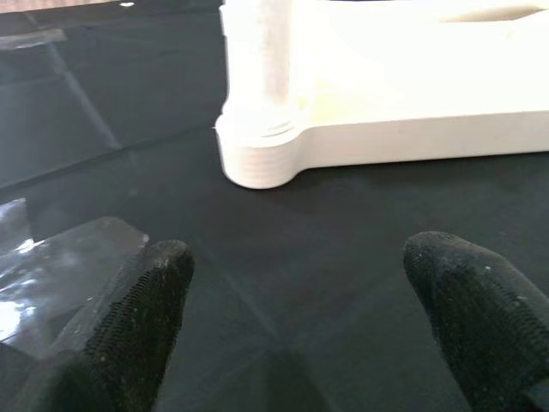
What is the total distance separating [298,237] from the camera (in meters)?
0.205

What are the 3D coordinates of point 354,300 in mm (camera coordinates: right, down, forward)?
(39, 47, 174)

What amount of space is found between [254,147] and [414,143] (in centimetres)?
11.3

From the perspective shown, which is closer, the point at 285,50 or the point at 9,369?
the point at 9,369

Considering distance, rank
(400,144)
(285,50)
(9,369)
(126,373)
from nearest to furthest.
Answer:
1. (126,373)
2. (9,369)
3. (285,50)
4. (400,144)

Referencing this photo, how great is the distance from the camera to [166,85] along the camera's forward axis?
358mm

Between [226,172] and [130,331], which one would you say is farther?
[226,172]

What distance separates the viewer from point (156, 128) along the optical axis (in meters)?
0.295

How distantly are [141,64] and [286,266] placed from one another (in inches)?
12.87

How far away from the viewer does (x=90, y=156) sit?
263 millimetres

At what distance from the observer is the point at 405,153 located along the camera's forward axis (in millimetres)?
248

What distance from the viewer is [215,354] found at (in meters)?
0.153

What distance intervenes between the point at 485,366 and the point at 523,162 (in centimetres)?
25.0

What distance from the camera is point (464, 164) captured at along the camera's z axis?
26.0 cm

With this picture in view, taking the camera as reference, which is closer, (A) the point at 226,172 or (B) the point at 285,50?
(B) the point at 285,50

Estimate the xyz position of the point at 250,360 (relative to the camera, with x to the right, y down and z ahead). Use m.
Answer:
(-0.012, 0.067, 0.152)

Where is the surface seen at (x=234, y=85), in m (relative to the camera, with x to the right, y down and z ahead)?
(-0.026, -0.073, 0.211)

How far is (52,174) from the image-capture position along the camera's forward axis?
0.806 ft

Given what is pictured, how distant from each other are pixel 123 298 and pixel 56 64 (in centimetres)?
43.5

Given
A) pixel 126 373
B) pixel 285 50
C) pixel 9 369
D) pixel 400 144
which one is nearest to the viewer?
pixel 126 373

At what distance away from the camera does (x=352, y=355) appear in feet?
0.504

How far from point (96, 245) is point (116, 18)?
48.1 cm

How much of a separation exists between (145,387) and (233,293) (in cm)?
10.7
